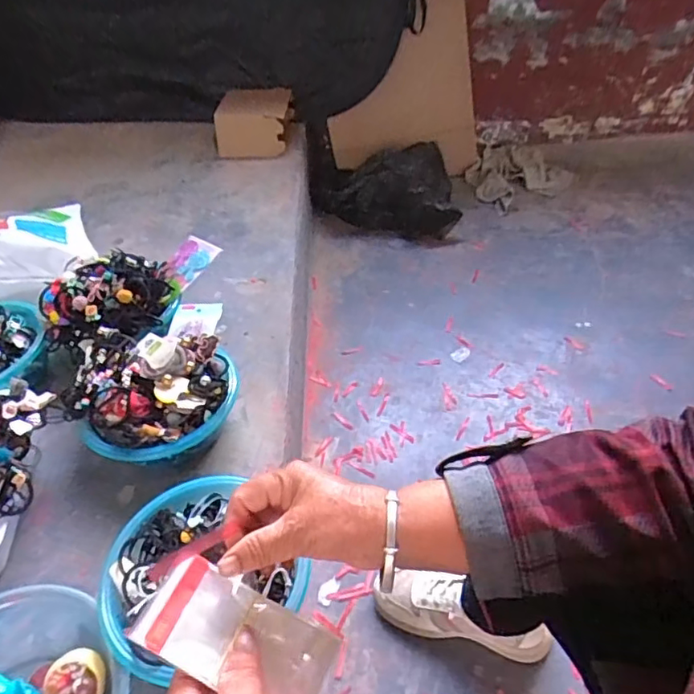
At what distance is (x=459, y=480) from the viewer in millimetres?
367

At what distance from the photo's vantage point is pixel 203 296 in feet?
3.61

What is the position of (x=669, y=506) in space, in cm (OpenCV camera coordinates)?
(19.3, 9.5, 33.5)

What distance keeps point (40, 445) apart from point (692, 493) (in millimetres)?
841

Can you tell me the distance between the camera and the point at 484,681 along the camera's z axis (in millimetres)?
755

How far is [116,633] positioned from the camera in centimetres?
56.8

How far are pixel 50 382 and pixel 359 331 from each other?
2.087 ft

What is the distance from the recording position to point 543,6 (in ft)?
5.12

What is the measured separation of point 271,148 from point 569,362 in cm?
96.9

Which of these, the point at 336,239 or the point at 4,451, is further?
the point at 336,239

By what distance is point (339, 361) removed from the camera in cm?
121.7

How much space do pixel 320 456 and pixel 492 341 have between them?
0.47 m

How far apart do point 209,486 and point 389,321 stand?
2.316 feet

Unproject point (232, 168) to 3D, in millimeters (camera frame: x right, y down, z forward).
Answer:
(-310, -484, 1517)

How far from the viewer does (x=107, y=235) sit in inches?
50.57

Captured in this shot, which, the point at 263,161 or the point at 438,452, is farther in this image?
the point at 263,161

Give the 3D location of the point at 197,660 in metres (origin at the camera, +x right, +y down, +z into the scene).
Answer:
(-0.089, 0.187, 0.335)

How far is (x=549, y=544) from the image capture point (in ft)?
1.13

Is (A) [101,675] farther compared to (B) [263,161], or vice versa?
(B) [263,161]

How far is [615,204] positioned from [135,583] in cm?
156.0

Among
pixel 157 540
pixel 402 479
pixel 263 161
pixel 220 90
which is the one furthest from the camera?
pixel 220 90

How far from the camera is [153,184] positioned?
59.16 inches

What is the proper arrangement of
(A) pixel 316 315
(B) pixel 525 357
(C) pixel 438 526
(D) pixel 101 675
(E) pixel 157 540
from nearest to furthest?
(C) pixel 438 526
(D) pixel 101 675
(E) pixel 157 540
(B) pixel 525 357
(A) pixel 316 315
